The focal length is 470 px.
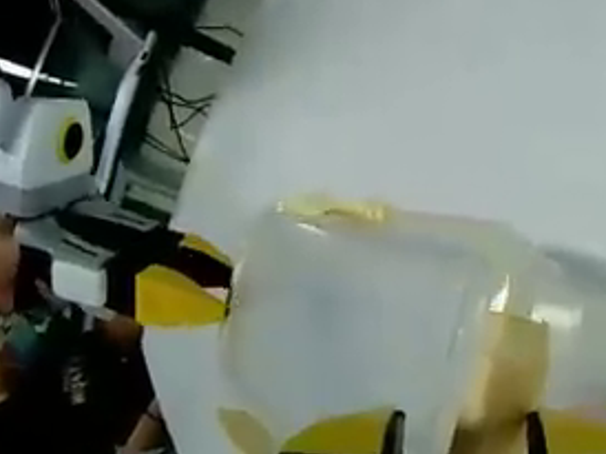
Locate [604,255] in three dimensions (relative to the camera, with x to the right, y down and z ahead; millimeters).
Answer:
(118, 13, 158)

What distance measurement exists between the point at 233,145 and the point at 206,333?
0.241m

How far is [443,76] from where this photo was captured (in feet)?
0.916

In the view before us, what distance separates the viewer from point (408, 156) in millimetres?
286

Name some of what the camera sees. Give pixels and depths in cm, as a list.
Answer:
- yellow latch (492, 446): 10.9 cm

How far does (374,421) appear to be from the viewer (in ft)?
0.340

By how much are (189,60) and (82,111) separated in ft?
14.928

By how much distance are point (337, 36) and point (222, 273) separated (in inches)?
10.72

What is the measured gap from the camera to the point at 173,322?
23.4 cm

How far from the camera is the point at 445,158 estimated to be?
255 millimetres

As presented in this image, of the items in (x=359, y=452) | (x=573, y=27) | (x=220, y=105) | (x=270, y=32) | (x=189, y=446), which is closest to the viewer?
(x=359, y=452)

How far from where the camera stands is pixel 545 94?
20.5 centimetres

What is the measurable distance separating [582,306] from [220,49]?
93.1 centimetres

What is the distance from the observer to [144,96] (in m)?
0.749

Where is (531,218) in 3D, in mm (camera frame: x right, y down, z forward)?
(104, -4, 195)

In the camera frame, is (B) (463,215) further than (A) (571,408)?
Yes

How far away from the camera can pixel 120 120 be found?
74.7 cm

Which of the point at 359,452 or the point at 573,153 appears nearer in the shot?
the point at 359,452
